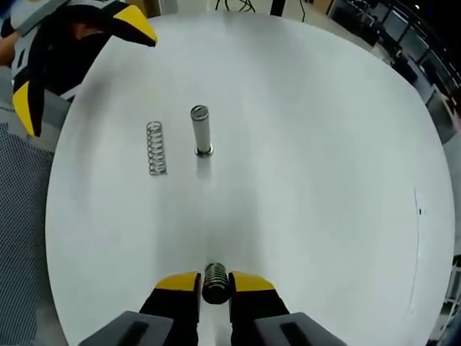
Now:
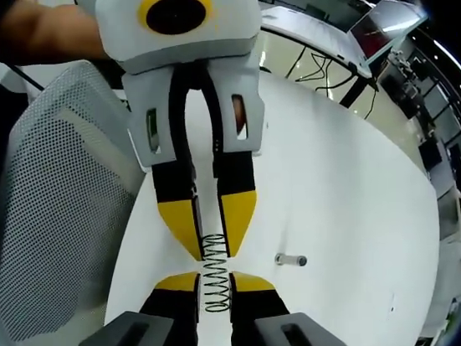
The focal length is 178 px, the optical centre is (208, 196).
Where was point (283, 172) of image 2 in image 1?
[187, 67]
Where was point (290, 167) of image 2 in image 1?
[196, 61]
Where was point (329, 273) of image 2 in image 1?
[298, 155]
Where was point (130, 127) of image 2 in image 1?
moved
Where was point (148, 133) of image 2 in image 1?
moved
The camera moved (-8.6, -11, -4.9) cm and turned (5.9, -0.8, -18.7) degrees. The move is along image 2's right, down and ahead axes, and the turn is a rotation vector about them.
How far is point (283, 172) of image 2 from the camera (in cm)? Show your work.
Same point in image 1: (187, 67)
Lens distortion: too large to triangulate
Estimated depth: about 24.9 cm
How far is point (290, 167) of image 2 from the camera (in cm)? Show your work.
Same point in image 1: (196, 61)
Lens distortion: too large to triangulate
Estimated depth: about 25.3 cm
